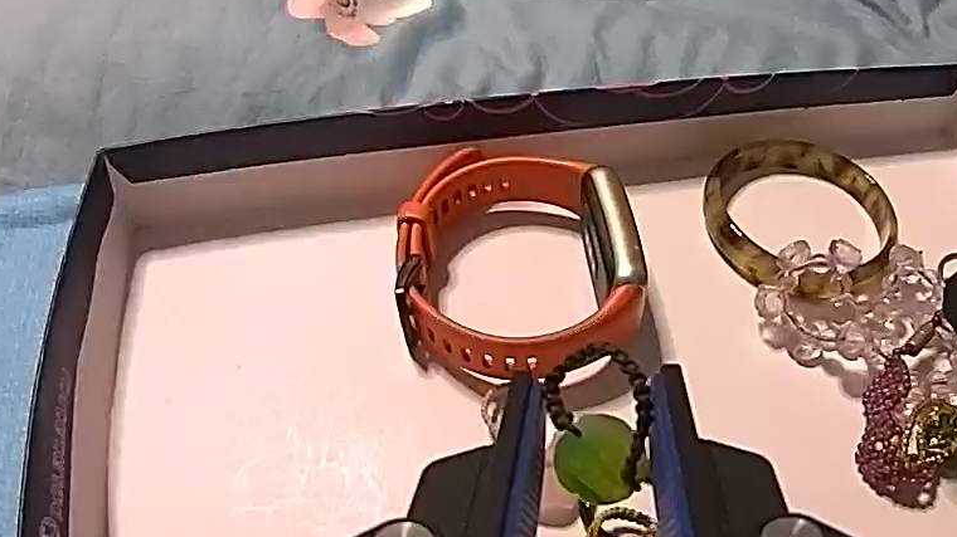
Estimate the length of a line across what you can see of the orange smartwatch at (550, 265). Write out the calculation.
Real span ≈ 6.1 cm
Endpoints: (395, 261), (644, 268)
Span in pixels = √((644 - 395)² + (268 - 261)²) = 249 px
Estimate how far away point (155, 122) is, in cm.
35.2
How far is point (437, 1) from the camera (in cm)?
49.9
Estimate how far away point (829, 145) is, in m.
0.257
